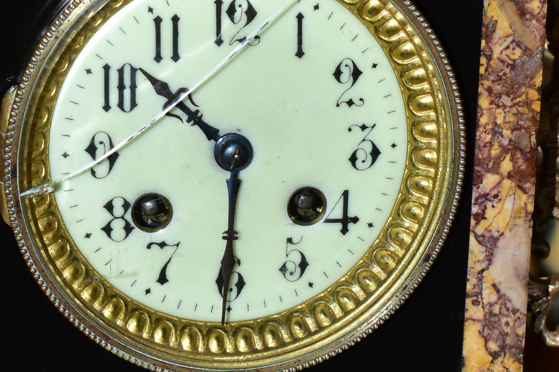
The segment joining point (351, 259) and the enamel clock dial near (234, 153) has a length of 2 inches.
The distance from the camera to the enamel clock dial near (234, 153) is 32 inches.
Point (342, 8) and point (374, 75) are 1 inch apart.
The camera sees point (374, 75) at a depth of 32 inches.
